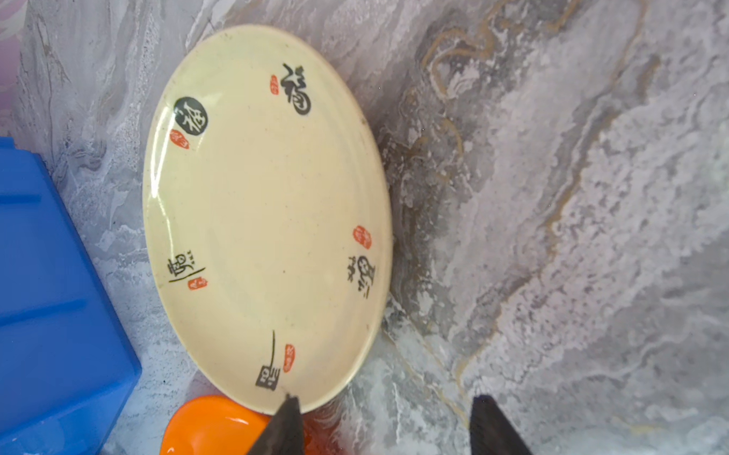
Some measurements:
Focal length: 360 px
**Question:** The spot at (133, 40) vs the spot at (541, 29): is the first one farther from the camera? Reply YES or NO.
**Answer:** YES

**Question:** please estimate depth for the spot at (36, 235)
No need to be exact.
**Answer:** Estimated at 27 centimetres.

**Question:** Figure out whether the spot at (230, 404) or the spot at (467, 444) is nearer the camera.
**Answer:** The spot at (467, 444), it seems.

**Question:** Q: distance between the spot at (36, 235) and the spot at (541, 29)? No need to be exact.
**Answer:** Around 34 centimetres, point to point.

